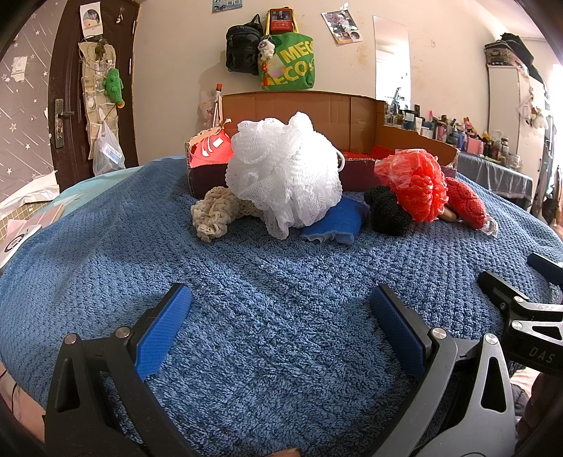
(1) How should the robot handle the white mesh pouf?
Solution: Grip gently, avoid snagging the mesh.
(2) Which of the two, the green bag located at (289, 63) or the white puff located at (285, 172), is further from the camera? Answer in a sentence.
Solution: The green bag is further.
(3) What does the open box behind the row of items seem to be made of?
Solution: It seems to be made of cardboard.
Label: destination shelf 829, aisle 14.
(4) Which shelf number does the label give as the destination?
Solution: The label gives shelf 829.
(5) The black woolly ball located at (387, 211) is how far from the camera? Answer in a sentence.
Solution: Its depth is about 15.0 cm.
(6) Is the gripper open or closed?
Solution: The gripper is open.
